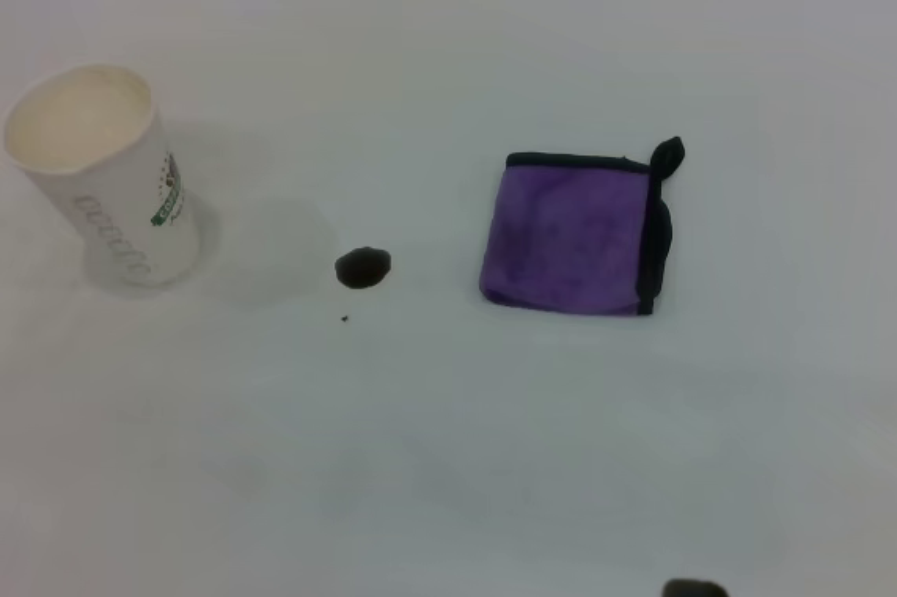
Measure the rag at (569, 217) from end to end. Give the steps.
Real size ≈ 11.3 cm
Edge pixels: (495, 207), (672, 233)
Size in the image = √((672 − 495)² + (233 − 207)²) = 179 px
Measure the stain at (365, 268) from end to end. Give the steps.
Real size ≈ 3.5 cm
Edge pixels: (335, 268), (390, 268)
Size in the image = 390 − 335 = 55 px
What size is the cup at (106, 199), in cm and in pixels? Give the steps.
Real size ≈ 13.1 cm
Edge pixels: (61, 72), (136, 284)
Size in the image = √((136 − 61)² + (284 − 72)²) = 225 px
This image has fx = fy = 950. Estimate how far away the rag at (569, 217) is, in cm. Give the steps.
Depth = focal length × real size ÷ size in the image = 950 × 11.3 ÷ 179 = 60.0 cm
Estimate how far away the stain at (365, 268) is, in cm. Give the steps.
Depth = focal length × real size ÷ size in the image = 950 × 3.5 ÷ 55 = 60.5 cm
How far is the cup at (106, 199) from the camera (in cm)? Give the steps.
Depth = focal length × real size ÷ size in the image = 950 × 13.1 ÷ 225 = 55.3 cm
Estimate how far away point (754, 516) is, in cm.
50.0
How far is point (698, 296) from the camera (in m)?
0.58
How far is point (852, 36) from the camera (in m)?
0.69
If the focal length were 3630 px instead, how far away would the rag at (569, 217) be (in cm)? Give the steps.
Depth = focal length × real size ÷ size in the image = 3630 × 11.3 ÷ 179 = 229.2 cm
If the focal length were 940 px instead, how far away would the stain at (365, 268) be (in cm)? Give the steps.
Depth = focal length × real size ÷ size in the image = 940 × 3.5 ÷ 55 = 59.8 cm
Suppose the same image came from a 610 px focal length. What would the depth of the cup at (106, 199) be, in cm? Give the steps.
Depth = focal length × real size ÷ size in the image = 610 × 13.1 ÷ 225 = 35.5 cm
